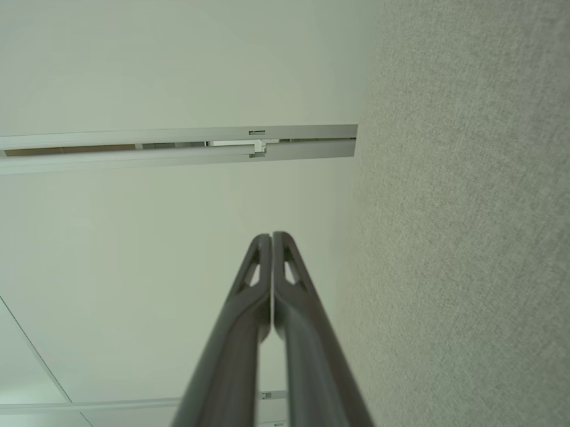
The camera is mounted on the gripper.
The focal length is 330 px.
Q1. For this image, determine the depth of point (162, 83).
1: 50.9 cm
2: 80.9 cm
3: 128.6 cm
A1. 1: 50.9 cm

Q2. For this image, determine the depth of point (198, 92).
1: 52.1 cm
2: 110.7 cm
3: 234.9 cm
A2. 1: 52.1 cm

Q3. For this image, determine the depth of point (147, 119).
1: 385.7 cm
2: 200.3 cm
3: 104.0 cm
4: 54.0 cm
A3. 4: 54.0 cm

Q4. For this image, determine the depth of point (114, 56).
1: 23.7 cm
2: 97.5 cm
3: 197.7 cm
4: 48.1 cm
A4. 4: 48.1 cm

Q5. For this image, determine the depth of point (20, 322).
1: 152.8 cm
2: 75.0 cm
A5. 2: 75.0 cm

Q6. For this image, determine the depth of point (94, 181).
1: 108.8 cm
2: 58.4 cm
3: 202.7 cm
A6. 2: 58.4 cm

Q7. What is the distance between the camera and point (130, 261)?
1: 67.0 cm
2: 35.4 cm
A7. 1: 67.0 cm

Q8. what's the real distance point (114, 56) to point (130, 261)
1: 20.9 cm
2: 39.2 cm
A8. 2: 39.2 cm

